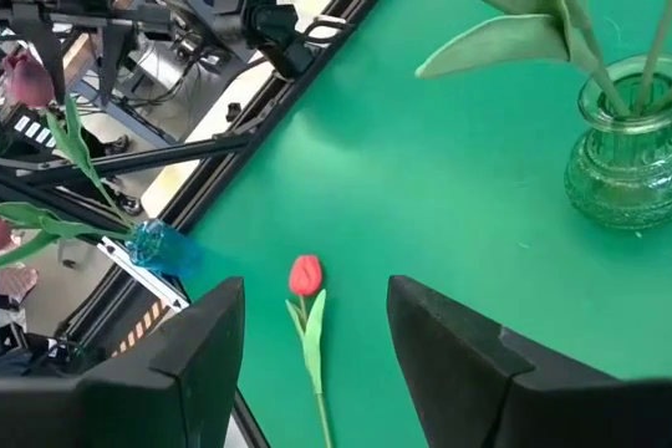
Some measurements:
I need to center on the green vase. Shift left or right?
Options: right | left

right

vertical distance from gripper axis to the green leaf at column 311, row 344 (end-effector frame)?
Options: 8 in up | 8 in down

8 in down

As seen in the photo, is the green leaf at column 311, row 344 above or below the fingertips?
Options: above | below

below

